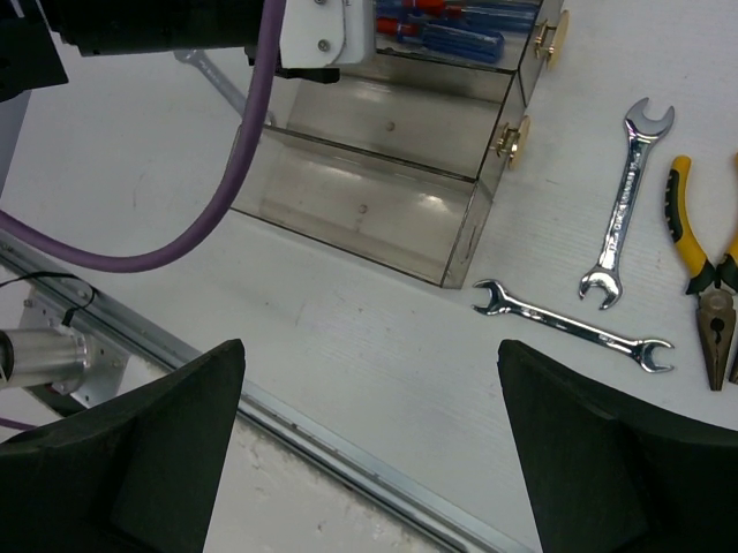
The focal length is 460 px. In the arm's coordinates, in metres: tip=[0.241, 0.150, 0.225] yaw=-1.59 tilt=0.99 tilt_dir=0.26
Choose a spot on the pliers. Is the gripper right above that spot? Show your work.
Pliers: pixel (716, 311)
Spot straight below the gripper: (487, 333)
Error right in the image ≈ 0.153 m
Error up in the image ≈ 0.013 m
Image right, in the arm's axes = (cos(yaw), sin(yaw)) = (cos(-1.59), sin(-1.59)) = (-0.019, -1.000)
Image up, in the arm's axes = (-sin(yaw), cos(yaw)) = (1.000, -0.019)
Move = error right × image right + error up × image up = 0.153 × (-0.019, -1.000) + 0.013 × (1.000, -0.019) = (0.010, -0.153) m
Target = tip + move = (0.241, 0.150) + (0.010, -0.153) = (0.251, -0.003) m
Distance to move = √(0.010² + (-0.153)²) = 0.153 m
Lined up (within 0.02 m)? 0.153 ≥ 0.02, so no
